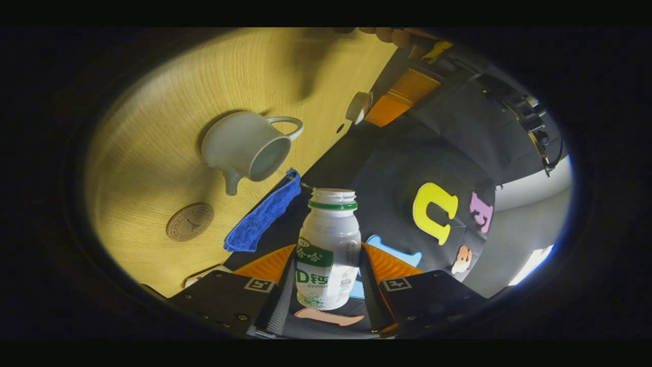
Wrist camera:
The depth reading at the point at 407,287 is 6.8 cm.
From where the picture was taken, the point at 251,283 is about 7.4 cm away.
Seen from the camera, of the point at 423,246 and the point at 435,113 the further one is the point at 435,113.
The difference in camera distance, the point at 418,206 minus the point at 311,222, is 47.2 cm.
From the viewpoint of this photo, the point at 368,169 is 72.2 cm away.
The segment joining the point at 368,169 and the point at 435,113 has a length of 69.1 cm.
